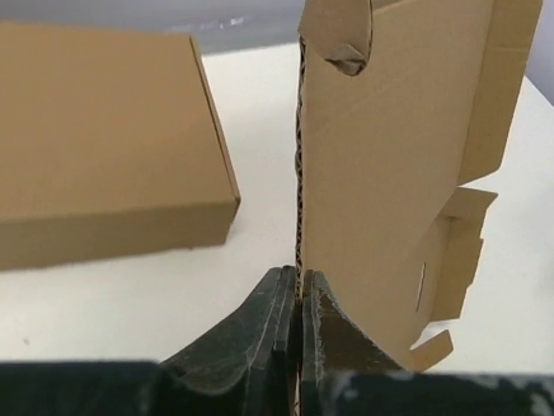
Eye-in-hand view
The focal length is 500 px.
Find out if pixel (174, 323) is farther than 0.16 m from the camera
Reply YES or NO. YES
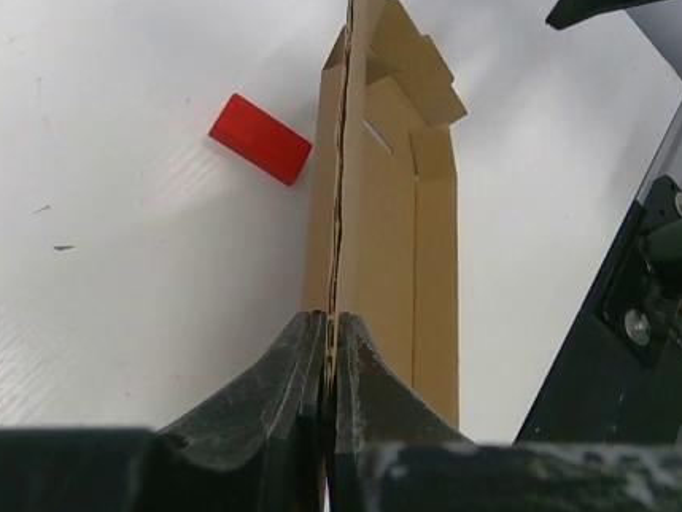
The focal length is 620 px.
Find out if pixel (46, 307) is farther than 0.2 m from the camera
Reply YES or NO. YES
